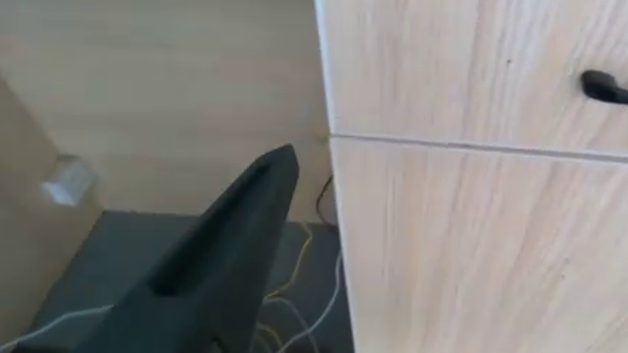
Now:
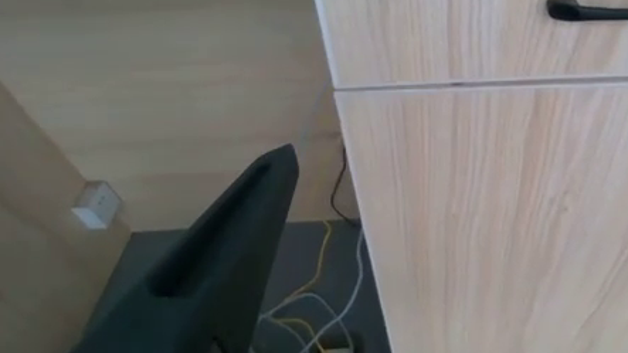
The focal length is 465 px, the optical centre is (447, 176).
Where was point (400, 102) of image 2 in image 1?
[403, 155]
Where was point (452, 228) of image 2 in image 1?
[441, 280]
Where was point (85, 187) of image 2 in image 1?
[58, 162]
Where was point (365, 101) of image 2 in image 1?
[363, 149]
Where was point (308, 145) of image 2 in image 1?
[304, 144]
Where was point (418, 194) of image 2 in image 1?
[410, 245]
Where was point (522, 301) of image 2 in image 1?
[503, 351]
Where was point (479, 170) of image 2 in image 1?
[479, 230]
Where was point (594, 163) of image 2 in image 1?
[603, 238]
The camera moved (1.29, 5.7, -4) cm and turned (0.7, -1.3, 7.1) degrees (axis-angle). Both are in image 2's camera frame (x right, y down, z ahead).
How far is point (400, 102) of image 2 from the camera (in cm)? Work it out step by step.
Same point in image 1: (403, 155)
Lens distortion: small
Without the rotation = (403, 155) rotated by (-0.7, 1.3, -7.1) degrees = (412, 166)
Disparity in y = 166 − 102 = 64 px
Pixels from centre = 166 − 176 = -10 px
Depth = (focal length × move down − pixels from centre × move ahead) ÷ disparity = (465 × 5.7 − (-10) × (-4)) ÷ 64 = (2650.5 − 40) ÷ 64 = 2610.5 ÷ 64 = 40.8 cm
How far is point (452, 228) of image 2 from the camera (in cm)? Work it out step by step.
Same point in image 1: (441, 280)
Lens distortion: small
Without the rotation = (441, 280) rotated by (-0.7, 1.3, -7.1) degrees = (465, 285)
Disparity in y = 285 − 228 = 57 px
Pixels from centre = 285 − 176 = 109 px
Depth = (focal length × move down − pixels from centre × move ahead) ÷ disparity = (465 × 5.7 − 109 × (-4)) ÷ 57 = (2650.5 − (-436)) ÷ 57 = 3086.5 ÷ 57 = 54.1 cm
